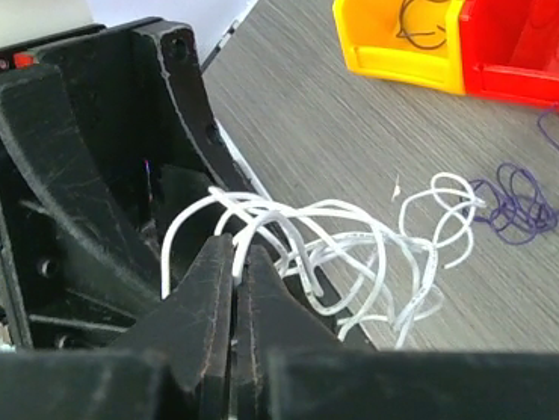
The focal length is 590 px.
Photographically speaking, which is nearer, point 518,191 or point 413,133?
point 518,191

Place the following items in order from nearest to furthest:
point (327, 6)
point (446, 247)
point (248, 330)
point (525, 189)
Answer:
point (248, 330) → point (525, 189) → point (446, 247) → point (327, 6)

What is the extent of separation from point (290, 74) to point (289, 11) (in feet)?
0.263

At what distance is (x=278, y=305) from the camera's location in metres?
0.101

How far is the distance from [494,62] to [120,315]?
1.238ft

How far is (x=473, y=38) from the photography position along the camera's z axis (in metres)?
0.427

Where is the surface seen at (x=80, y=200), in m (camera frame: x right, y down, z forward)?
(-0.055, -0.003, 0.162)

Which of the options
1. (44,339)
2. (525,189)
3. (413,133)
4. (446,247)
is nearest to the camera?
(44,339)

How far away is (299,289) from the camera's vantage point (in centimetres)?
20.1

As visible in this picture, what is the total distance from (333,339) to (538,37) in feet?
1.460

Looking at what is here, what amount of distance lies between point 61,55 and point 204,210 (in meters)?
0.069

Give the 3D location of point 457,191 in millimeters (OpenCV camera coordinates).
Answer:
(139, -15, 473)

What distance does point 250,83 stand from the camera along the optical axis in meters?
0.668

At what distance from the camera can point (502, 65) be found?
42.9cm

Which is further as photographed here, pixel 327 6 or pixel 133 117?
pixel 327 6

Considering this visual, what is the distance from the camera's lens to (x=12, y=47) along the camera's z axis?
17.1cm

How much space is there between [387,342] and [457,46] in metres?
0.238

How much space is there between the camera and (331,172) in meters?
0.564

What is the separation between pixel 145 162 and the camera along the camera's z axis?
0.696ft

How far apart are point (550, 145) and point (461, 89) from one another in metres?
0.077

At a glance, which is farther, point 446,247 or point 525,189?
point 446,247

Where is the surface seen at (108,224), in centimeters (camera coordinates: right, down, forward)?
(-4.9, 0.4, 16.6)

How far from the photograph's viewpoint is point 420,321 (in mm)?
475
